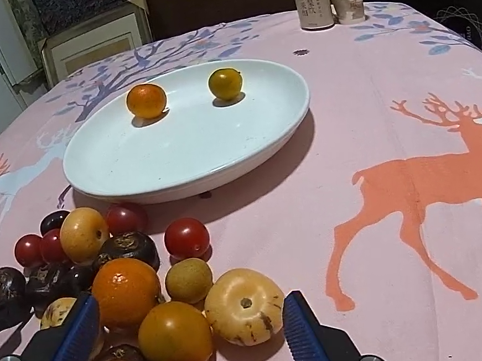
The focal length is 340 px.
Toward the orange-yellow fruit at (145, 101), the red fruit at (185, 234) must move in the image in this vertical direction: up.
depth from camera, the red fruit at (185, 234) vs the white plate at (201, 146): closer
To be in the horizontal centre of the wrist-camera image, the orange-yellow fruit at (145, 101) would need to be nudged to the right.
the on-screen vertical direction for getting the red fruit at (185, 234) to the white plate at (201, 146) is up
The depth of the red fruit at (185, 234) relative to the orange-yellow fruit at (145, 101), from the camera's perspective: closer.
